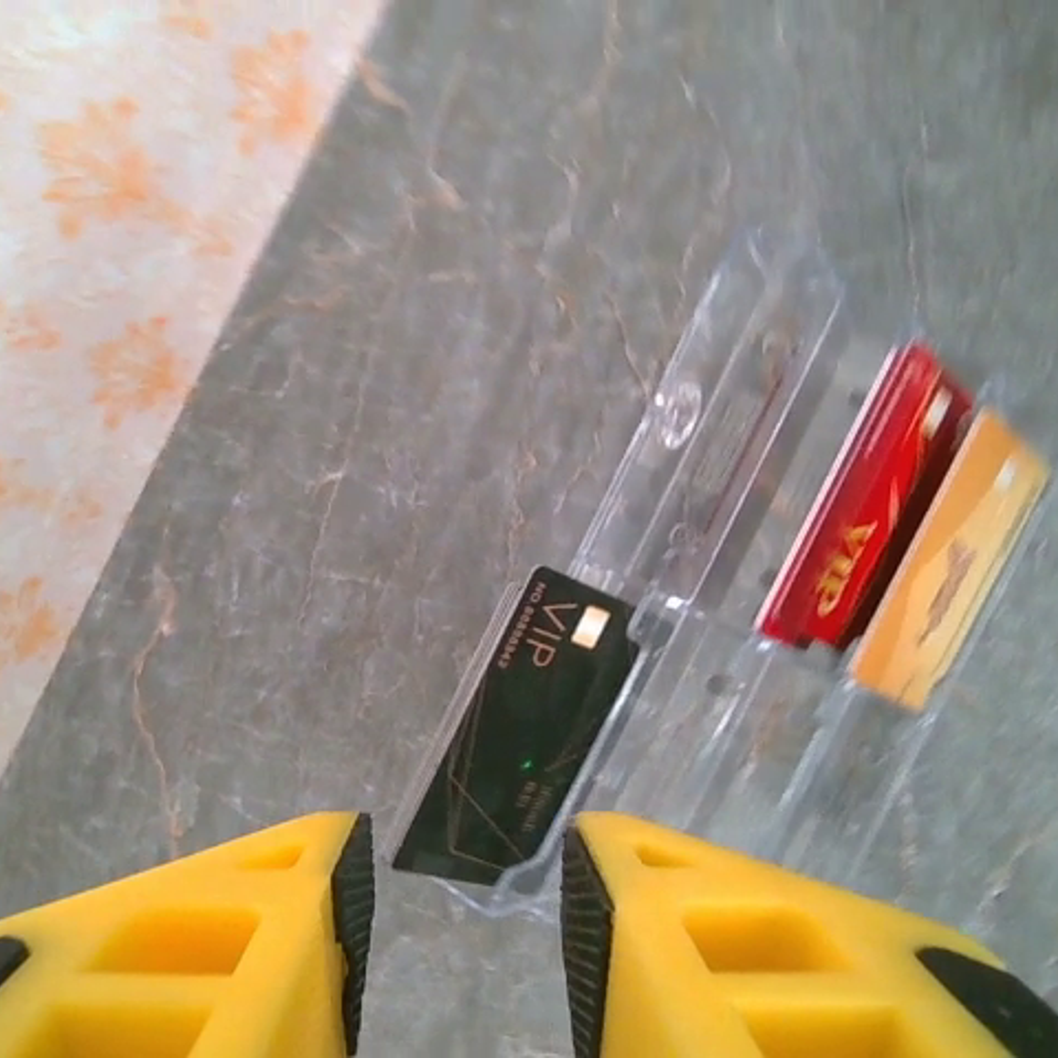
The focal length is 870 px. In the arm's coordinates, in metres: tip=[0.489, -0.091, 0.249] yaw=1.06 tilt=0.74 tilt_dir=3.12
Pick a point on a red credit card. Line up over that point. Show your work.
Red credit card: at (902, 439)
Going straight down, the gripper lands at: (739, 738)
Gap right in the picture ≈ 0.057 m
Gap up in the picture ≈ 0.086 m
Picture right, in the arm's axes = (cos(yaw), sin(yaw)) = (cos(1.06), sin(1.06)) = (0.489, 0.872)
Picture up, in the arm's axes = (-sin(yaw), cos(yaw)) = (-0.872, 0.489)
Move = gap right * picture right + gap up * picture up = 0.057 * (0.489, 0.872) + 0.086 * (-0.872, 0.489) = (-0.047, 0.092) m
New position = tip + move = (0.489, -0.091) + (-0.047, 0.092) = (0.442, 0.001) m
Distance to move = sqrt((-0.047)^2 + 0.092^2) = 0.103 m
Lined up before the move (within 0.02 m)? 0.103 >= 0.02, so no
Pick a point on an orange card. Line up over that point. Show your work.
Orange card: at (997, 479)
Going straight down, the gripper lands at: (739, 738)
Gap right in the picture ≈ 0.083 m
Gap up in the picture ≈ 0.077 m
Picture right, in the arm's axes = (cos(yaw), sin(yaw)) = (cos(1.06), sin(1.06)) = (0.489, 0.872)
Picture up, in the arm's axes = (-sin(yaw), cos(yaw)) = (-0.872, 0.489)
Move = gap right * picture right + gap up * picture up = 0.083 * (0.489, 0.872) + 0.077 * (-0.872, 0.489) = (-0.027, 0.110) m
New position = tip + move = (0.489, -0.091) + (-0.027, 0.110) = (0.462, 0.019) m
Distance to move = sqrt((-0.027)^2 + 0.110^2) = 0.113 m
Lined up before the move (within 0.02 m)? 0.113 >= 0.02, so no
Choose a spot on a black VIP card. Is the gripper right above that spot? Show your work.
Black VIP card: at (560, 660)
Going straight down, the gripper lands at: (739, 738)
Gap right in the picture ≈ -0.034 m
Gap up in the picture ≈ 0.026 m
Picture right, in the arm's axes = (cos(yaw), sin(yaw)) = (cos(1.06), sin(1.06)) = (0.489, 0.872)
Picture up, in the arm's axes = (-sin(yaw), cos(yaw)) = (-0.872, 0.489)
Move = gap right * picture right + gap up * picture up = -0.034 * (0.489, 0.872) + 0.026 * (-0.872, 0.489) = (-0.039, -0.017) m
New position = tip + move = (0.489, -0.091) + (-0.039, -0.017) = (0.450, -0.108) m
Distance to move = sqrt((-0.039)^2 + (-0.017)^2) = 0.043 m
Lined up (within 0.02 m)? 0.043 >= 0.02, so no
